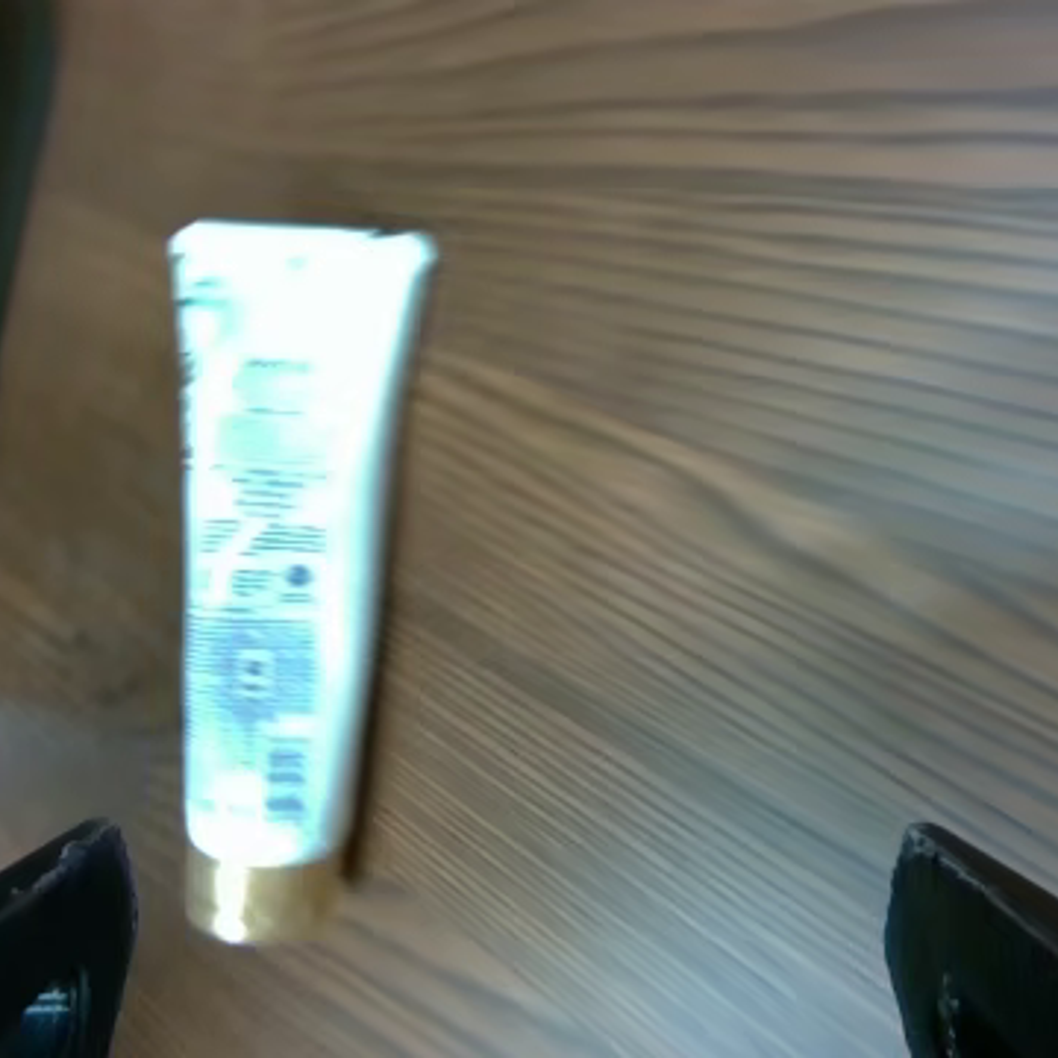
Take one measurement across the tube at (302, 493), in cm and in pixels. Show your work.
True size ≈ 21.6 cm
Edge pixels: (302, 227), (302, 936)
Apparent size = 936 − 227 = 709 px
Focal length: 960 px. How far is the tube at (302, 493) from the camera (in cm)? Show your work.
Distance = focal length × true size / apparent size = 960 × 21.6 / 709 = 29.2 cm
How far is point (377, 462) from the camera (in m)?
0.288
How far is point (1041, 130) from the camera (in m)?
0.200
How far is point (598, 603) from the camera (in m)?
0.262
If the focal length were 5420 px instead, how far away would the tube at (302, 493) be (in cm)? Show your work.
Distance = focal length × true size / apparent size = 5420 × 21.6 / 709 = 165.1 cm
